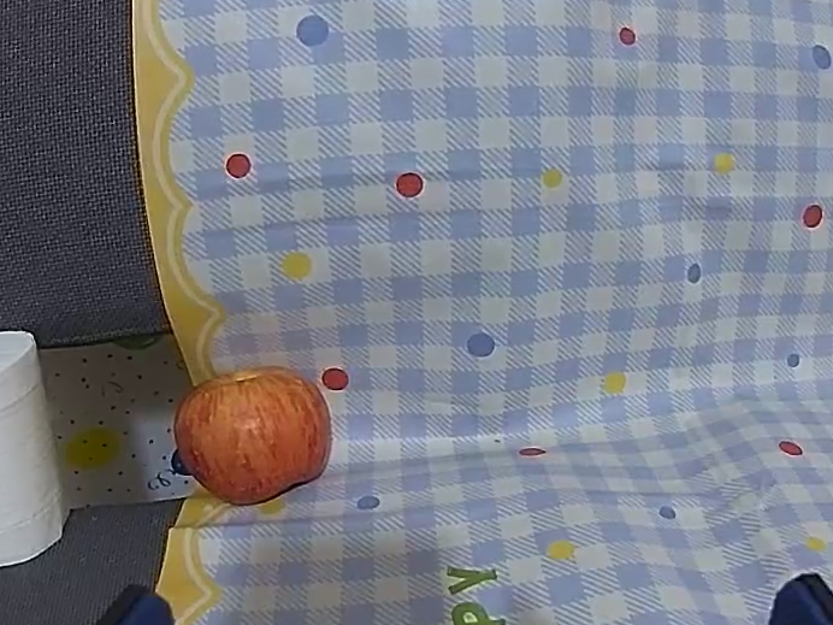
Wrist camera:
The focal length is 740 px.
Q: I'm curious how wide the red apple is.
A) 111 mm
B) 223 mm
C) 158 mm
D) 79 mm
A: D
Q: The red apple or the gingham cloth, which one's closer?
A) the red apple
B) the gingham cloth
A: A
